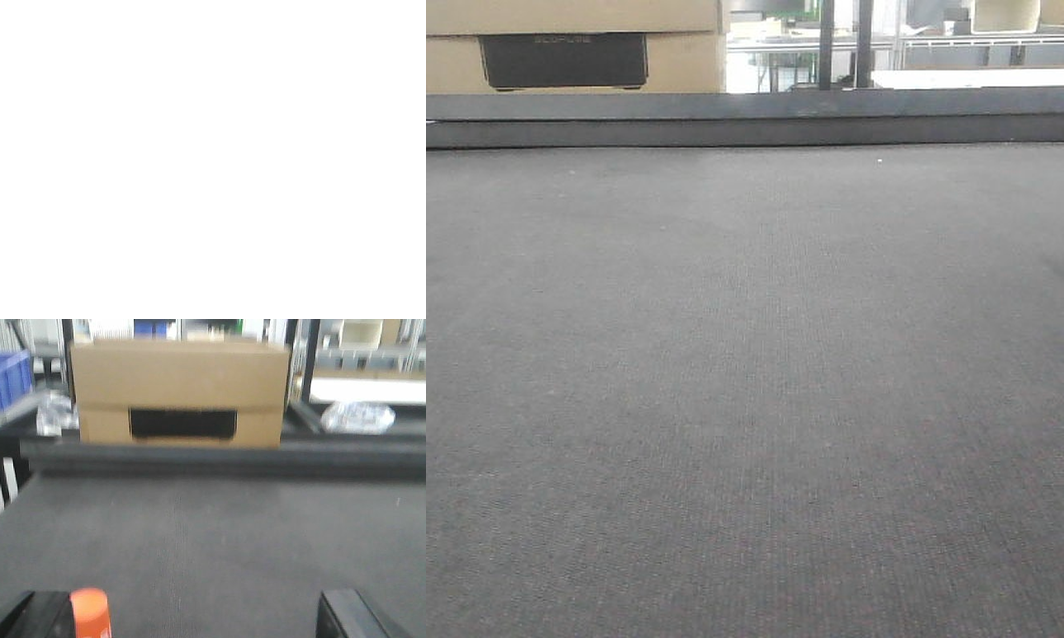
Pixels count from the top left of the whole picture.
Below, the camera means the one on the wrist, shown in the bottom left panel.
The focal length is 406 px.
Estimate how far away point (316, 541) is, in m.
0.699
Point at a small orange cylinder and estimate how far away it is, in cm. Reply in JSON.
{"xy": [91, 631], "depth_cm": 41.5}
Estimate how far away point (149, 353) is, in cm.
83.0
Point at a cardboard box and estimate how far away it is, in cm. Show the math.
Pixel: (177, 393)
Opposite edges: (74, 389), (284, 395)
Size in pixels = √((284 − 74)² + (395 − 389)²) = 210 px
Actual size ≈ 44.7 cm
Depth = focal length × actual size ÷ size in pixels = 406 × 44.7 ÷ 210 = 86.4 cm
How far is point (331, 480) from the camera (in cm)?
93.3
